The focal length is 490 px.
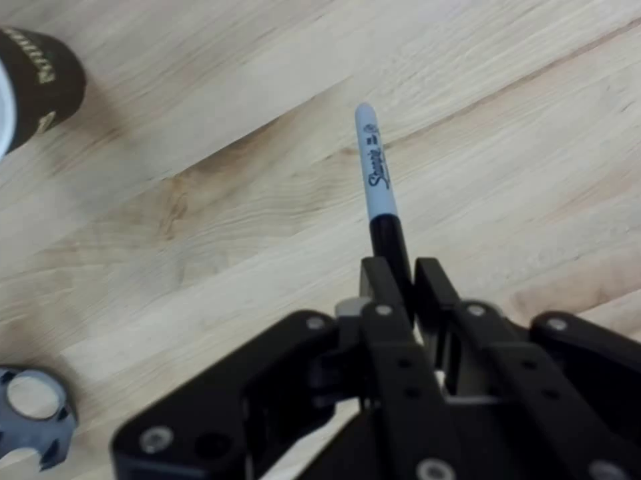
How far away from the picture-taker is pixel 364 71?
34.2 centimetres

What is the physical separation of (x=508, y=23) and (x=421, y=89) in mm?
68

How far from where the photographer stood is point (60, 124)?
363 mm

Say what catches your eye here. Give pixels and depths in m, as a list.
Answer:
- pen [376,163]: 0.205 m

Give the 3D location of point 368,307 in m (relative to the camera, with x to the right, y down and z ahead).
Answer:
(0.013, 0.018, 0.130)

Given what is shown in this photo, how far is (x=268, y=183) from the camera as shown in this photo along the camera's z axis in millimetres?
375

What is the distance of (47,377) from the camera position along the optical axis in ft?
1.42

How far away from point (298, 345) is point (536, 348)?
5.1cm

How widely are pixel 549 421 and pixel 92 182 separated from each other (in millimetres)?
375

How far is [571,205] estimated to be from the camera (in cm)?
37.3

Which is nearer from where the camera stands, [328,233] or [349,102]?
[349,102]

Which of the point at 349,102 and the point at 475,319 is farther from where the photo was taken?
the point at 349,102

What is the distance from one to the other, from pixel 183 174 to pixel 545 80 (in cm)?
26.8

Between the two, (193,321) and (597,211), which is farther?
(193,321)

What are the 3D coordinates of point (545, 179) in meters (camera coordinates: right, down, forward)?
(0.167, -0.045, 0.366)

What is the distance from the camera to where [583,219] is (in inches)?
14.82

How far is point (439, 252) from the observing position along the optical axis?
39.1 centimetres

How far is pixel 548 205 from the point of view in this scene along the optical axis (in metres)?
0.37
